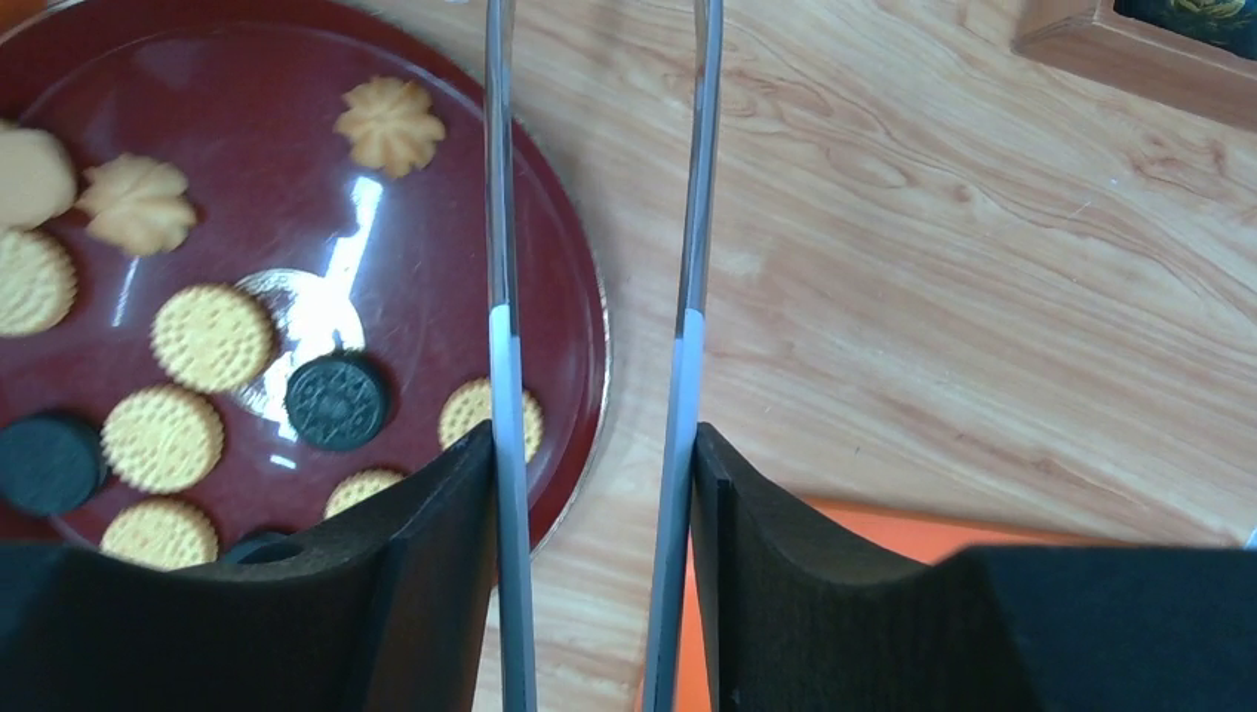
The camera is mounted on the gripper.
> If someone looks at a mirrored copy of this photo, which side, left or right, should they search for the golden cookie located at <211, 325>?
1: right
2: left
1: right
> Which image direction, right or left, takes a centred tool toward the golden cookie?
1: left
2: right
1: left
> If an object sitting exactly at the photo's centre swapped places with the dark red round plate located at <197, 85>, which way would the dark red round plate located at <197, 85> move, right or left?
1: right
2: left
1: right
